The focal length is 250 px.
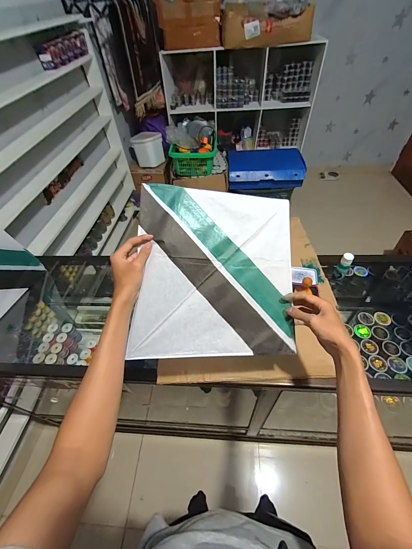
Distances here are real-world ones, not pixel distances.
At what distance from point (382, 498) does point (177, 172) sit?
2.155 meters

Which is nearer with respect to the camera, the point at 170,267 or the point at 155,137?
the point at 170,267

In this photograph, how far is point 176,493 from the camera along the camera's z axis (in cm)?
118.9

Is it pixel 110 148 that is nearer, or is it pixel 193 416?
pixel 193 416

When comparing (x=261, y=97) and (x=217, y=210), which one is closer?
(x=217, y=210)

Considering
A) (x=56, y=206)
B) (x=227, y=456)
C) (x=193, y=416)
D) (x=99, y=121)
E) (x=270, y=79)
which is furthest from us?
(x=270, y=79)

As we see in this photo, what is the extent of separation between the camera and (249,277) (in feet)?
1.723

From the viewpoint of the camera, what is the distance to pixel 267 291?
523 mm

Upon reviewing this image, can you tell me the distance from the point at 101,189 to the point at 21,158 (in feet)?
2.158

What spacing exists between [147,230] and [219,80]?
7.589 ft

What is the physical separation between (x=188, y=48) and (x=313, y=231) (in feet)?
6.516

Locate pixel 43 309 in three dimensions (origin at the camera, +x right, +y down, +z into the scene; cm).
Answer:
(-70.4, 15.1, 107.1)

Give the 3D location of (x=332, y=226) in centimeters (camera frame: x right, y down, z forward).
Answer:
(132.5, -49.8, 257.5)

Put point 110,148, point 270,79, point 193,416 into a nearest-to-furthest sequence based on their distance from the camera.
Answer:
point 193,416 < point 110,148 < point 270,79

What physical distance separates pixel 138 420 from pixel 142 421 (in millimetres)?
19

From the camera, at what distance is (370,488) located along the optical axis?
32.7 cm

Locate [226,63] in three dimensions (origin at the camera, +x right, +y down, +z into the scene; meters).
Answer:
(0.170, -1.784, 2.081)

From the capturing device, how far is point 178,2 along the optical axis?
179.9cm

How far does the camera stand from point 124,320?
45.9 centimetres

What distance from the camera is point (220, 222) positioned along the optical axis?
1.724 feet

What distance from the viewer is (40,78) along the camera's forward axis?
122.9cm

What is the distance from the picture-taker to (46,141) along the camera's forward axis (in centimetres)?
128.9

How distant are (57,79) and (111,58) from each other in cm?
68.9
